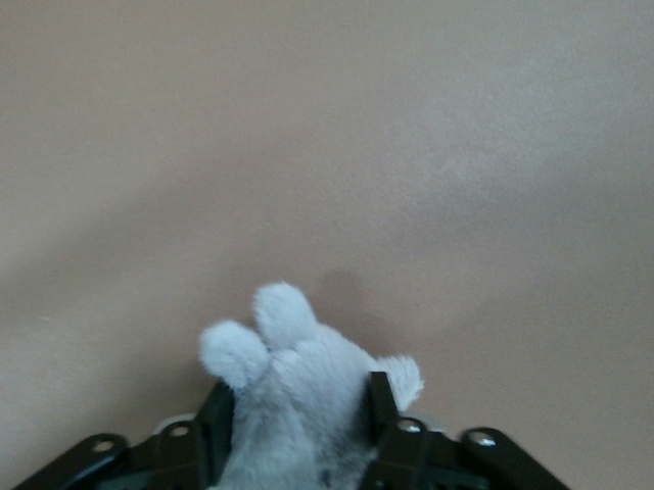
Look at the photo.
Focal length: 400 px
Question: Where along the depth axis is the plush toy, counting from the camera in inches? Roughly is fine. Format: JSON
Answer: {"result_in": 6}

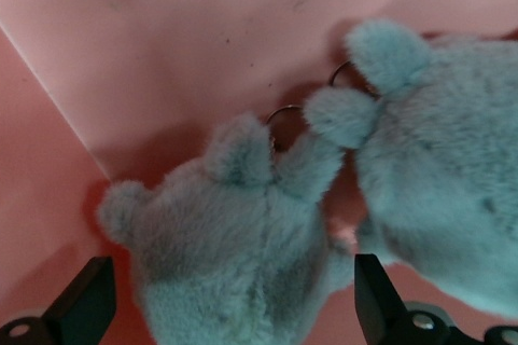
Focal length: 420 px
Question: Where along the depth axis is the pale bluish plush toy near (x=236, y=261), counting from the camera in inches? Roughly is fine. Format: JSON
Answer: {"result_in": 6}

